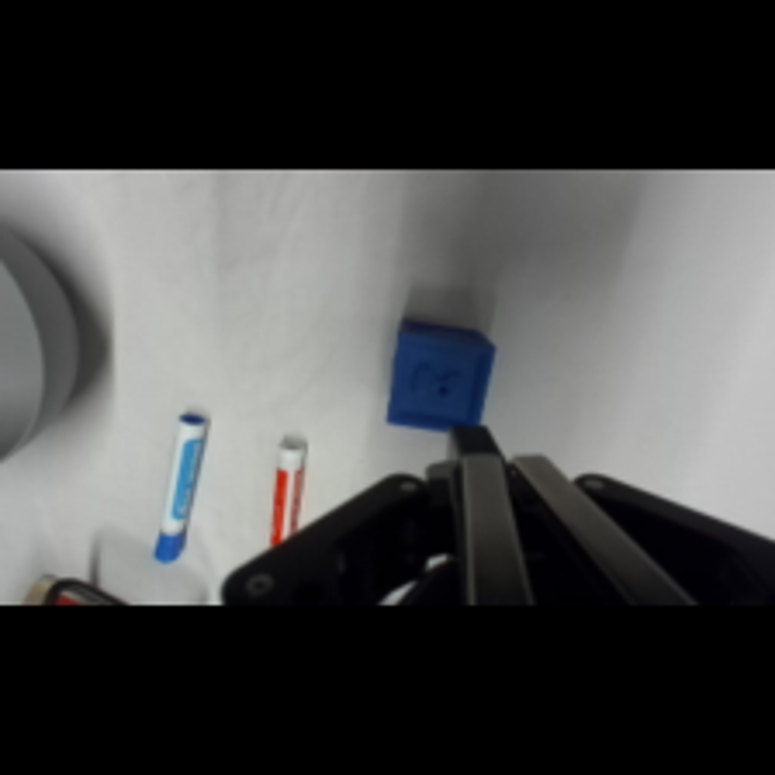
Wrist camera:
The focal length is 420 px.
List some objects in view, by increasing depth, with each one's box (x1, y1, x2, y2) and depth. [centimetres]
- gray round container: [0, 228, 80, 460]; 21.9 cm
- blue cube: [388, 322, 495, 432]; 23.0 cm
- blue marker: [156, 415, 208, 564]; 28.8 cm
- red marker: [270, 436, 308, 547]; 28.9 cm

